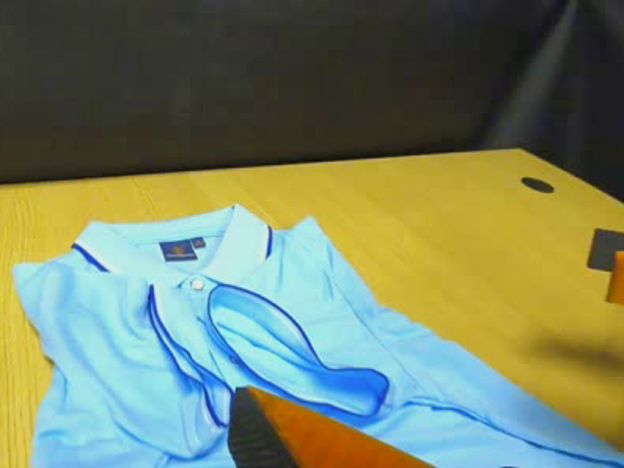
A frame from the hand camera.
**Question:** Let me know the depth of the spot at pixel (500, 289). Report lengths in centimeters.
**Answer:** 40.5cm

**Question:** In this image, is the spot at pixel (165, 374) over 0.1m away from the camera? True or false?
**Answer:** True

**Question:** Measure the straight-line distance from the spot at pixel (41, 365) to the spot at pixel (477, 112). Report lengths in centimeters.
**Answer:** 65.4cm

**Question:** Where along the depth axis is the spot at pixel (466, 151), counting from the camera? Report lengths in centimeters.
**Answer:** 71.5cm

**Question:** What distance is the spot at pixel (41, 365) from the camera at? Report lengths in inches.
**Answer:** 9.9in

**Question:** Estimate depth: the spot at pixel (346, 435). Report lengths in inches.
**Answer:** 5.0in

